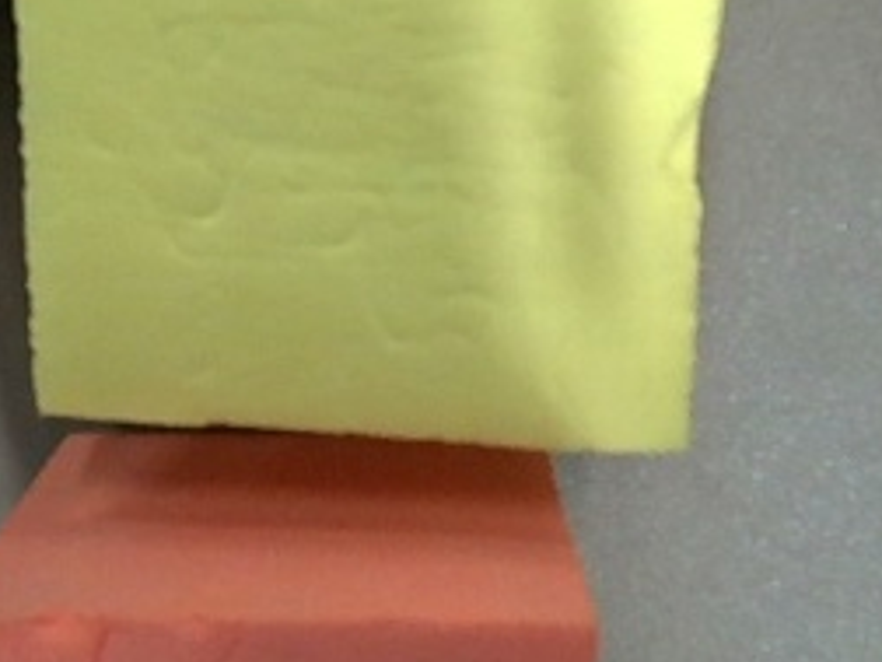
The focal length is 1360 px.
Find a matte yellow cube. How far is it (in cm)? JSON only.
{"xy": [365, 54], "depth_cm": 11.6}
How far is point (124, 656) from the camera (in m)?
0.12
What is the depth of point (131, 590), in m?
0.12
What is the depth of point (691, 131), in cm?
11.7
